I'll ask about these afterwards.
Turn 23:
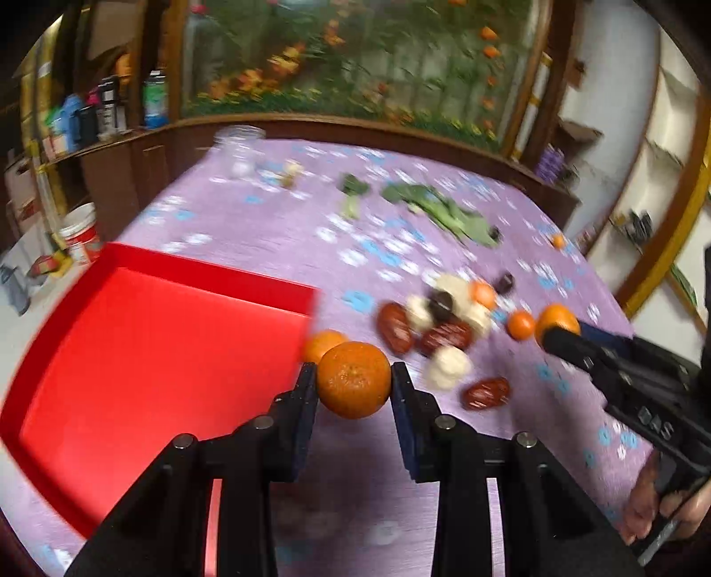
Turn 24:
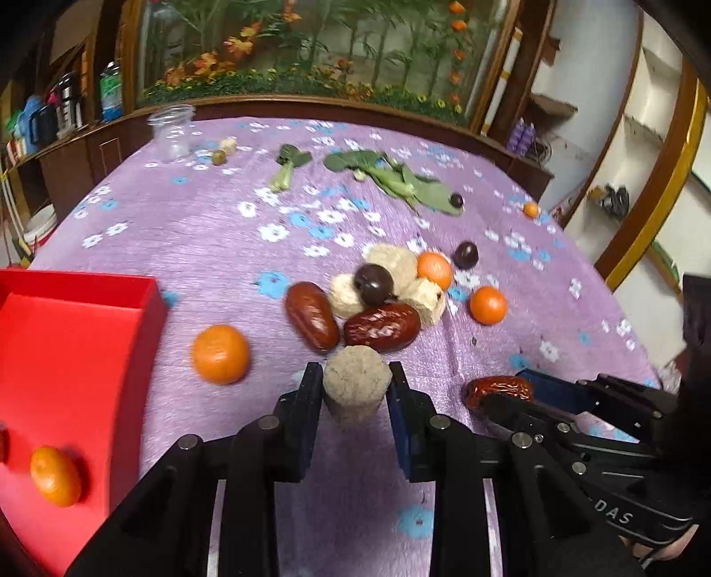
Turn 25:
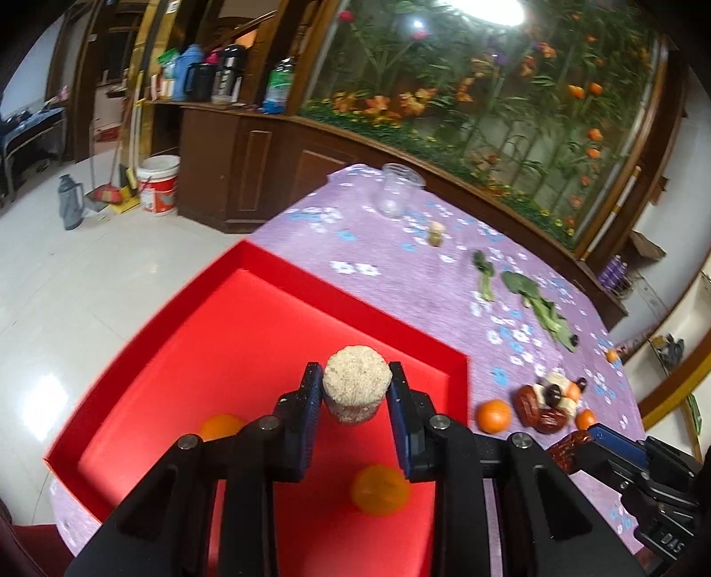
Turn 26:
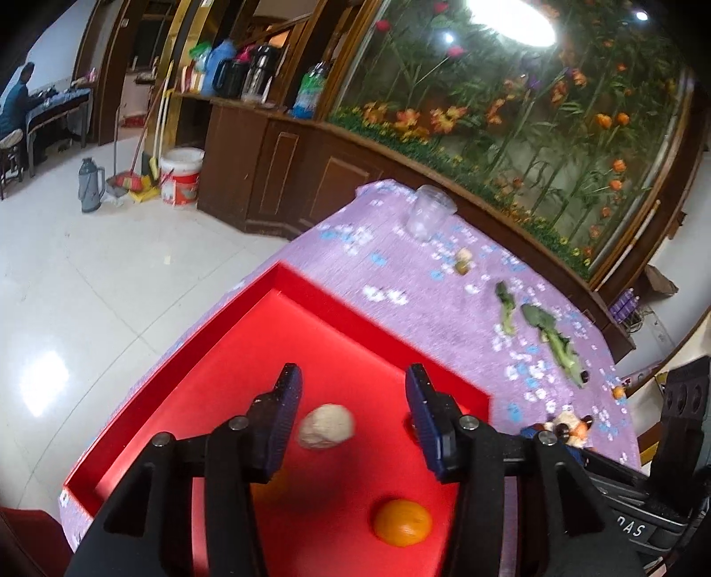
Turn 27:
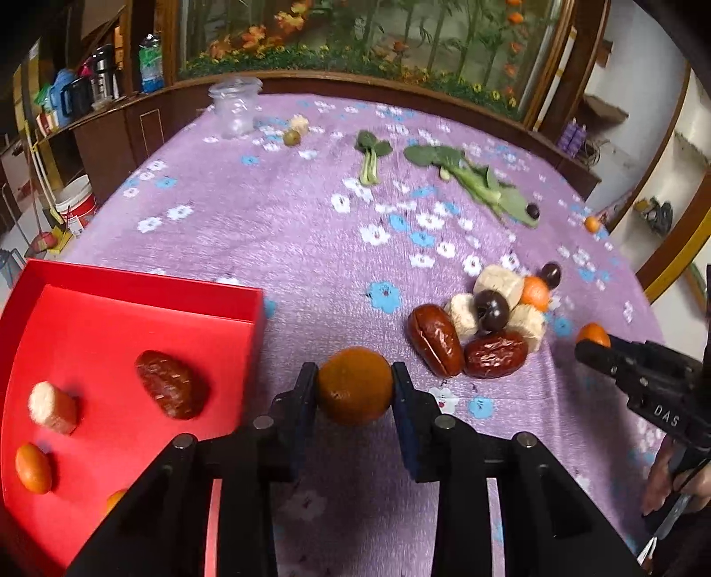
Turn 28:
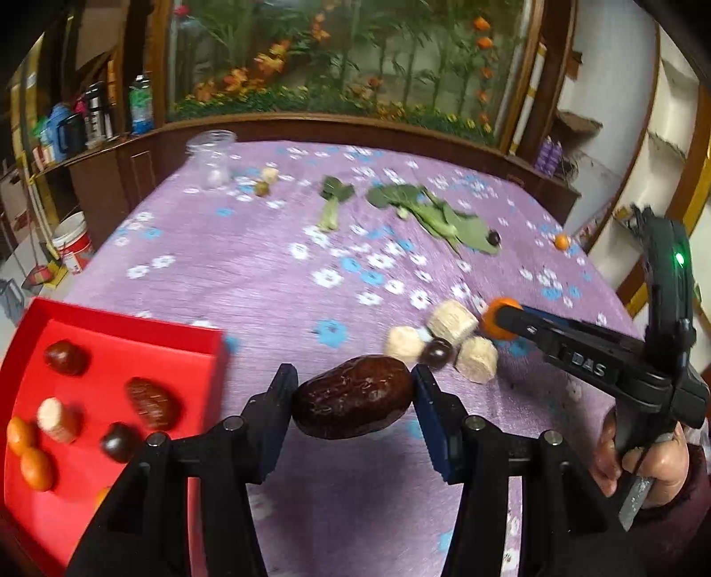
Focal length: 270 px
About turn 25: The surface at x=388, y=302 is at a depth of 30 centimeters.
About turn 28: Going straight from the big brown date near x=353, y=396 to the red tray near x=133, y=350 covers 19 centimeters.
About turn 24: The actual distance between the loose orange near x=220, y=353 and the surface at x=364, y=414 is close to 8 centimeters.
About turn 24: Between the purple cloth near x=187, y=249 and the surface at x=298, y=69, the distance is 122 centimeters.
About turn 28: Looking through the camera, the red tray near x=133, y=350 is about 16 centimeters away.
